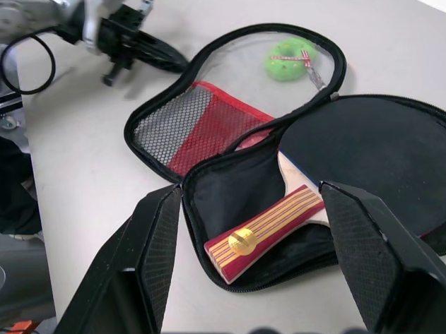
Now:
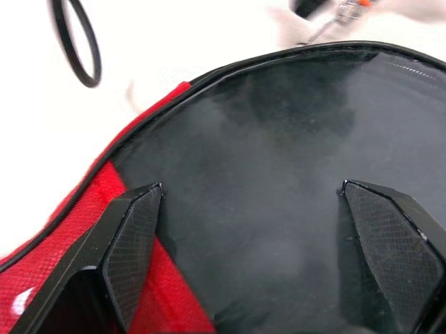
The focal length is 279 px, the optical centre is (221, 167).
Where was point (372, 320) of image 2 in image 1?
[234, 204]
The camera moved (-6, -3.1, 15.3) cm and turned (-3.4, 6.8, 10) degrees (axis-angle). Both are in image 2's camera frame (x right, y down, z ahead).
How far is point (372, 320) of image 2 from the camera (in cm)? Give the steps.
In image 1: (234, 204)
Lens distortion: small
Without the rotation = (234, 204) rotated by (3.4, -6.8, -10) degrees = (206, 187)
Shift in x = 206 − 372 = -166 px
Pixels from centre = 206 − 221 = -15 px
Depth = (focal length × move right − pixels from centre × move ahead) ÷ shift = (279 × (-6) − (-15) × 15.3) ÷ (-166) = (-1674 − (-229.5)) ÷ (-166) = -1444.5 ÷ (-166) = 8.7 cm
